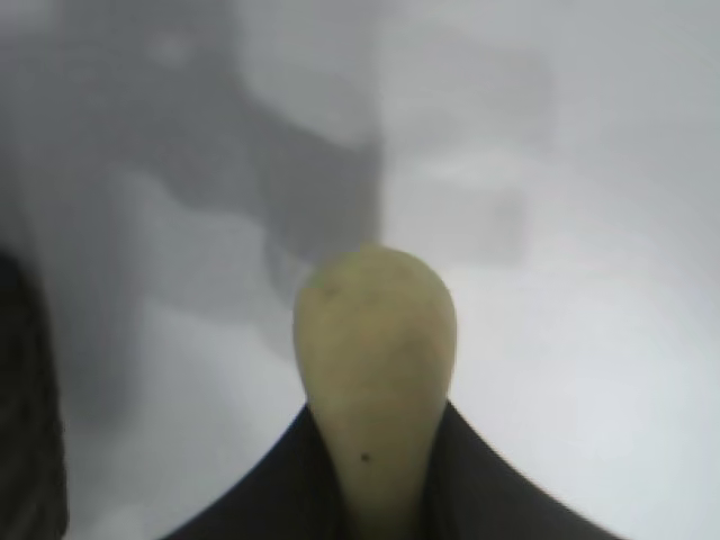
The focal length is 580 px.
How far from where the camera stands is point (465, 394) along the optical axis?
0.844 ft

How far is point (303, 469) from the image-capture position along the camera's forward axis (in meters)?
0.08

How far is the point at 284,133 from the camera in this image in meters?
0.25

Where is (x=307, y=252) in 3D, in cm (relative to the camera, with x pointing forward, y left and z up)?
(25.5, 2.5, 0.2)

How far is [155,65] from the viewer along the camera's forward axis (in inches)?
9.69

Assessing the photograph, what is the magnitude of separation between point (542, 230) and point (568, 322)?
0.137ft

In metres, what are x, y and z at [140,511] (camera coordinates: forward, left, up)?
(0.270, 0.104, -0.118)

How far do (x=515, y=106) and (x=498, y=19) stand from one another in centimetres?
3.4

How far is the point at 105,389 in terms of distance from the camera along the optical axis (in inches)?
10.47

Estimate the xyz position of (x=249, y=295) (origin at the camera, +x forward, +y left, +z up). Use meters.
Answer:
(0.258, 0.051, -0.017)

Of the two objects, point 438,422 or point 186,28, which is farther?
point 186,28

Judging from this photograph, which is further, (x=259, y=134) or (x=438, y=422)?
(x=259, y=134)

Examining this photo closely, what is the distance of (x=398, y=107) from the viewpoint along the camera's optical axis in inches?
9.52

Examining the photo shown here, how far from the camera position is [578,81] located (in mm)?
235

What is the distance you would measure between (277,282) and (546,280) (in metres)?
0.12

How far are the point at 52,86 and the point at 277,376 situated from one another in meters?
0.16

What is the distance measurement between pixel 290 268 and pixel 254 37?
9.8 cm

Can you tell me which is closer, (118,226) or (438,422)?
(438,422)

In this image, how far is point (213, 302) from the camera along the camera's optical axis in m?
0.26

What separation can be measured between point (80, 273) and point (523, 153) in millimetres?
201

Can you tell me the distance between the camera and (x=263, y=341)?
0.26 meters
